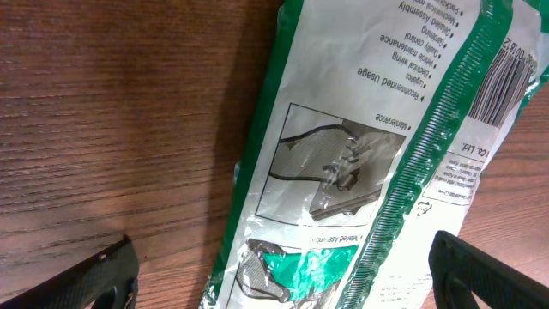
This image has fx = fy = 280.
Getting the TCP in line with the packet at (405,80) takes 4.5 cm to the right and 5.3 cm up.
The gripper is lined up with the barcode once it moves 9.4 cm to the right and 4.6 cm up.
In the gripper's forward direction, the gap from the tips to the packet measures 2.5 cm.
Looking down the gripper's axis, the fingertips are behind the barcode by 4.3 cm.
